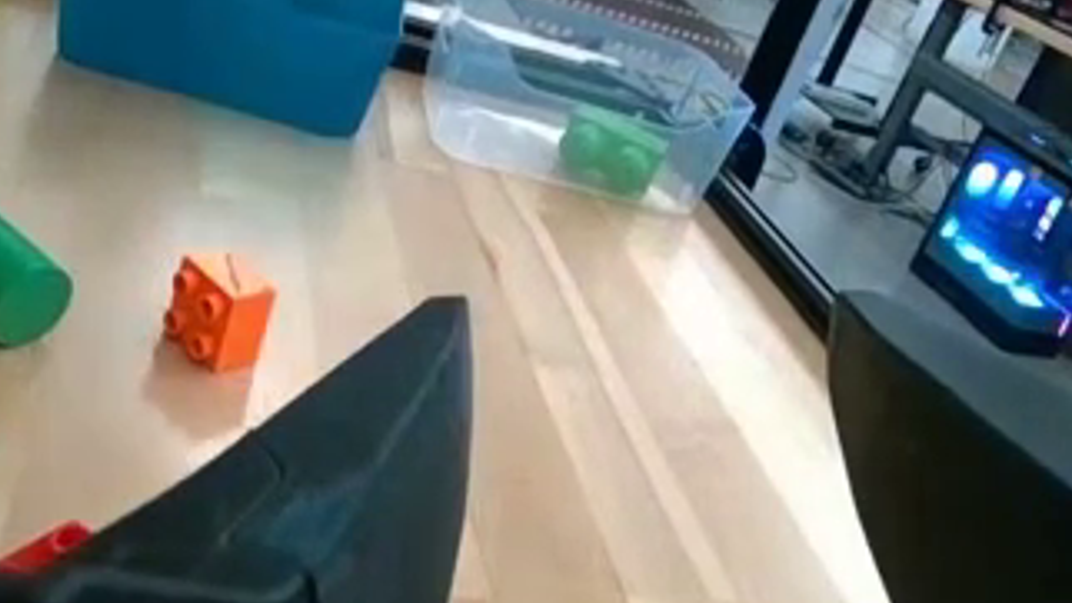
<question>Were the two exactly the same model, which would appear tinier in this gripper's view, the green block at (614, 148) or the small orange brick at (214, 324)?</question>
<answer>the green block</answer>
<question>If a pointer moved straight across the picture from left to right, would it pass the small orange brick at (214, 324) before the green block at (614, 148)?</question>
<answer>yes</answer>
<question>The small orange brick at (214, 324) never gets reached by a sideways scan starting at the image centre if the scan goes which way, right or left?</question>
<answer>right</answer>
